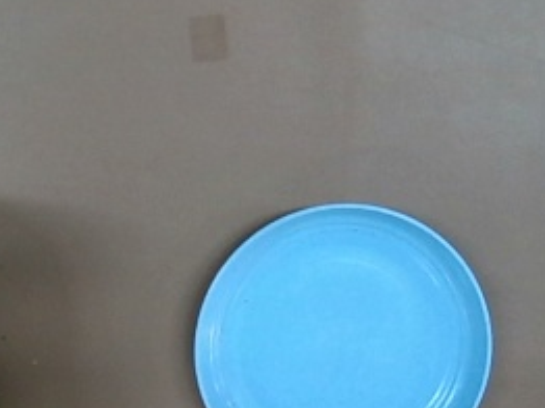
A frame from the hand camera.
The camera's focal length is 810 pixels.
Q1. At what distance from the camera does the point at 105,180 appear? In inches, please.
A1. about 21.2 in

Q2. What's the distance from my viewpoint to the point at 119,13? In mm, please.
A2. about 531 mm

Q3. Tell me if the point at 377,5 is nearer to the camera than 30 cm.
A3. nope

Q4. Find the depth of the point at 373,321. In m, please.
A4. about 0.552 m

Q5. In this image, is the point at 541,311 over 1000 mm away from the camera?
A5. nope

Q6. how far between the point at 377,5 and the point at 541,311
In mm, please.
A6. about 238 mm

